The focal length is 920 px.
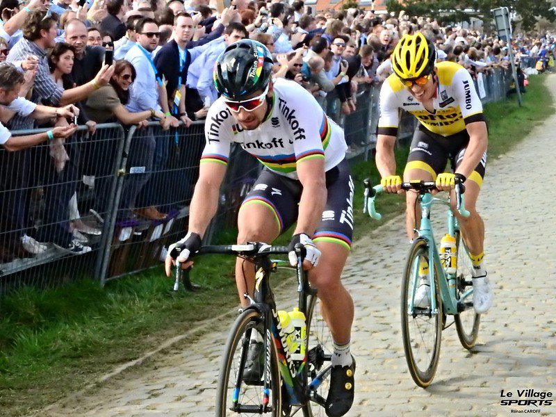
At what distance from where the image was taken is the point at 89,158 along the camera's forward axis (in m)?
7.85

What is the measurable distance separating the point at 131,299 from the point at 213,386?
2326mm

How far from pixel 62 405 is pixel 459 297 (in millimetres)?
2993

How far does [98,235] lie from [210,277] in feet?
4.72

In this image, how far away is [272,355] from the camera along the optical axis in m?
4.43

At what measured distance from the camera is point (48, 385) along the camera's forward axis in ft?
20.9

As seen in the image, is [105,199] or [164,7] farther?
[164,7]

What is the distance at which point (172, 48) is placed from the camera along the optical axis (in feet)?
32.5

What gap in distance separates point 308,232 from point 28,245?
341 cm

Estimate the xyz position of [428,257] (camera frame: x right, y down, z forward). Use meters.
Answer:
(1.04, 0.34, 6.31)

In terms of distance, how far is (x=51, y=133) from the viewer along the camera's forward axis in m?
7.24

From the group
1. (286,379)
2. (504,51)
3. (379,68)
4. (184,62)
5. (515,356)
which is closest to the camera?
(286,379)

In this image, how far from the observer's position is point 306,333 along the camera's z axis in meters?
5.02

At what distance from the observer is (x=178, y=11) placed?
11.5 meters

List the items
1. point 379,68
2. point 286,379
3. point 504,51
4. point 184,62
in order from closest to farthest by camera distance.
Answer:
1. point 286,379
2. point 184,62
3. point 379,68
4. point 504,51

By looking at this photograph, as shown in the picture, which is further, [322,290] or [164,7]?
[164,7]

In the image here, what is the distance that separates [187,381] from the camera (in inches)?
248

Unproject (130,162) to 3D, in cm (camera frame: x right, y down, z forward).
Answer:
(-136, -43, 843)

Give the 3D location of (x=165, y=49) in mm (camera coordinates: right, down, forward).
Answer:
(-1219, -1714, 9891)

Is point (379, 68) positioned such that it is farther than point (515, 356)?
Yes

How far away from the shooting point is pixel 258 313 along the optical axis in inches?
173

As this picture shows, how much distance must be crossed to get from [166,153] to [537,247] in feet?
14.3

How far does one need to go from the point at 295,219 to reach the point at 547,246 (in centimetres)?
566
